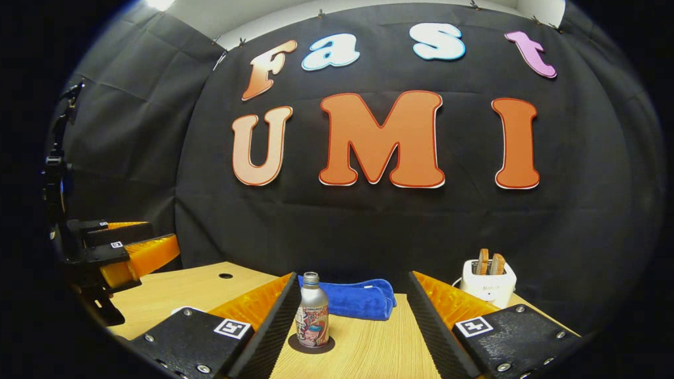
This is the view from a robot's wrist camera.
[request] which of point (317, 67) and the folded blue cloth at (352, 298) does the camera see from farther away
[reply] point (317, 67)
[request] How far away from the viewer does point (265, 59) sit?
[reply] about 865 mm
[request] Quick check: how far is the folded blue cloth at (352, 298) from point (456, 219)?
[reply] about 392 mm
